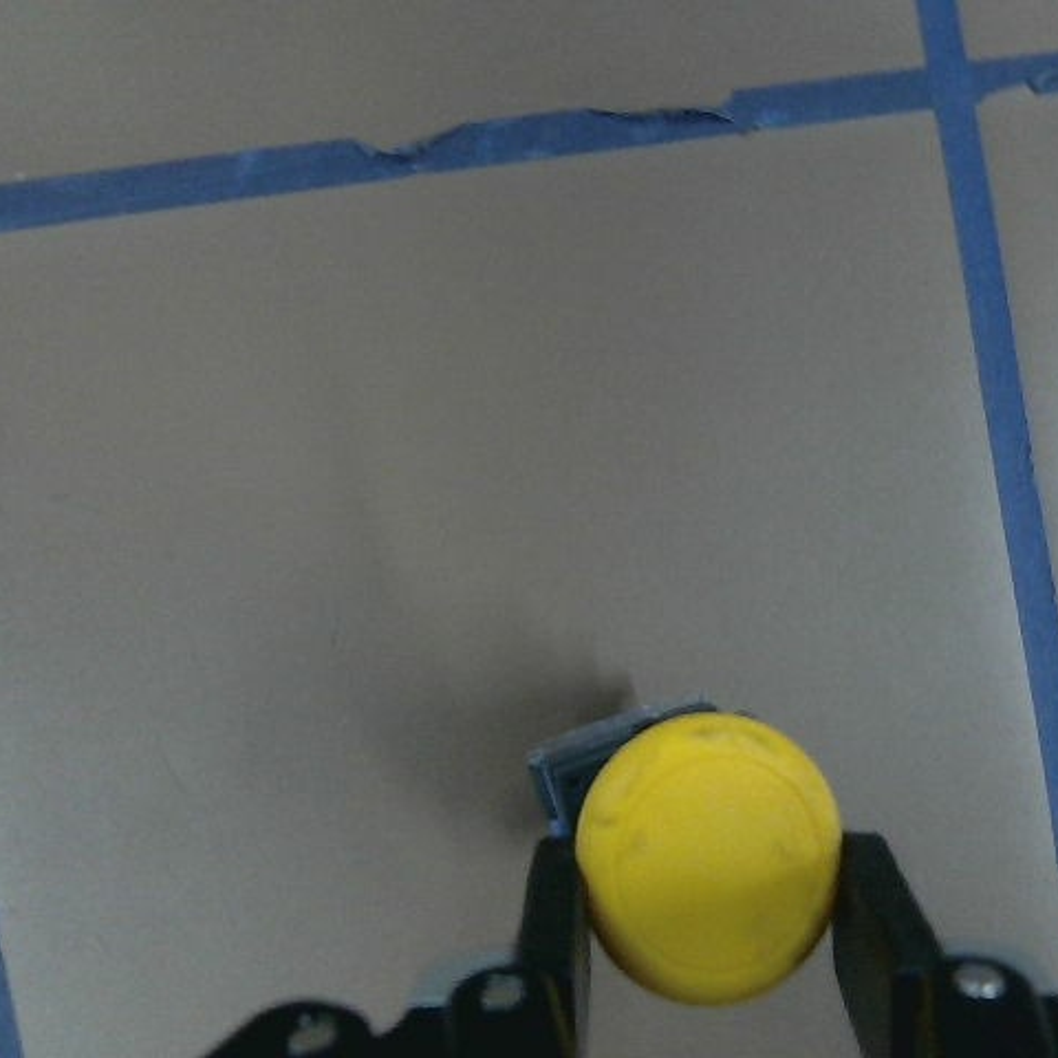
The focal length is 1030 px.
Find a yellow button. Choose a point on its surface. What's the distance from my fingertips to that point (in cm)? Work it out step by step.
Where the fingertips would meet: pixel (708, 898), depth ≈ 16.0 cm
Yellow button: pixel (708, 838), depth ≈ 14.6 cm
Forward = object depth − fingertip depth = 14.6 − 16.0 = -1.4 cm
Right of the fingertips ≈ -0.1 cm
Down from the fingertips ≈ -1.4 cm
Straight-line distance = √(forward² + right² + down²) = √((-1.4)² + (-0.1)² + (-1.4)²) = 2.0 cm
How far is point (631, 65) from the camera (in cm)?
22.6
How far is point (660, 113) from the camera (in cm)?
22.7
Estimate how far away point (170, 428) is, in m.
0.215
